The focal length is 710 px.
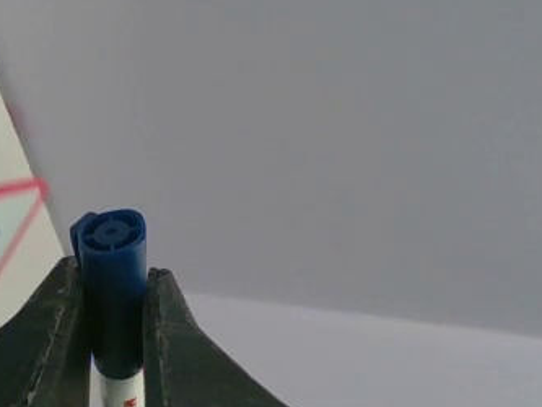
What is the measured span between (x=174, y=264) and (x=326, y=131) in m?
0.350

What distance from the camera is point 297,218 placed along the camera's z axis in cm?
89.7

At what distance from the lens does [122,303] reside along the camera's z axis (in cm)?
13.0

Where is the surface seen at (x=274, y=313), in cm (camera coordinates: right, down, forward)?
(0.0, 16.0, 104.8)

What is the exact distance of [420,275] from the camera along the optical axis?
0.956 metres

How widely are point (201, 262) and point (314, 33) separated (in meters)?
0.430

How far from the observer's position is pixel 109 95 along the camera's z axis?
2.521 feet

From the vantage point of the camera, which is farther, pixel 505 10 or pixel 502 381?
pixel 502 381

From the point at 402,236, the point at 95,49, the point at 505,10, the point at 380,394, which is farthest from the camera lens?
the point at 380,394

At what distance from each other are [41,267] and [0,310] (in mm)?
125

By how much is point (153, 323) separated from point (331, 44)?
1.995 ft

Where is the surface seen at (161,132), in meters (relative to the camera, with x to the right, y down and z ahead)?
(-0.128, -0.082, 0.805)

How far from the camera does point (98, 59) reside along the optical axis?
730 mm

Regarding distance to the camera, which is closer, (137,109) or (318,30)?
(318,30)

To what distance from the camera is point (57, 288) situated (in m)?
0.121

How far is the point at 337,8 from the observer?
0.653m

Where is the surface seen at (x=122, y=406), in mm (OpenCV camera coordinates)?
(-33, 45, 155)

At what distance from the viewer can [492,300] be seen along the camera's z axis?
979 mm

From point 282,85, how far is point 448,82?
157 mm

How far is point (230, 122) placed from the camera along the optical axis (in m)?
0.781

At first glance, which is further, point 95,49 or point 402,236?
point 402,236

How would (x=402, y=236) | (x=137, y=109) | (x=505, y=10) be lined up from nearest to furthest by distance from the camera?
(x=505, y=10) → (x=137, y=109) → (x=402, y=236)

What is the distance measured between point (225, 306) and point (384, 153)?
0.384 metres
